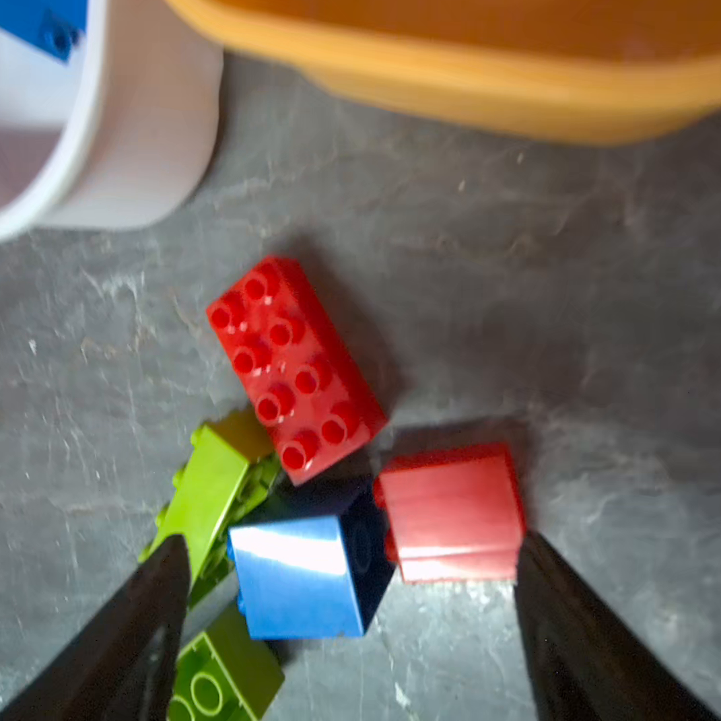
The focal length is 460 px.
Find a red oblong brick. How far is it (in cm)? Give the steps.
Location: (293, 369)
Edge pixels: (241, 277), (344, 457)
Size in the image = √((344 − 241)² + (457 − 277)²) = 207 px
Real size ≈ 6.2 cm
Depth = focal length × real size / size in the image = 460 × 6.2 / 207 = 13.8 cm
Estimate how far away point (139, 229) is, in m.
0.192
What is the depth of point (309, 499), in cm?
14.7
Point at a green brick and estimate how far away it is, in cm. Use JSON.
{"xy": [213, 487], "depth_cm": 14.2}
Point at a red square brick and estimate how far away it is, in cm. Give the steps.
Location: (451, 511)
Edge pixels: (390, 528), (523, 508)
Size in the image = √((523 − 390)² + (528 − 508)²) = 134 px
Real size ≈ 3.9 cm
Depth = focal length × real size / size in the image = 460 × 3.9 / 134 = 13.4 cm
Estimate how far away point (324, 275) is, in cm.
16.1
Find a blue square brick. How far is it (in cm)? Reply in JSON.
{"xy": [308, 571], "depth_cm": 13.1}
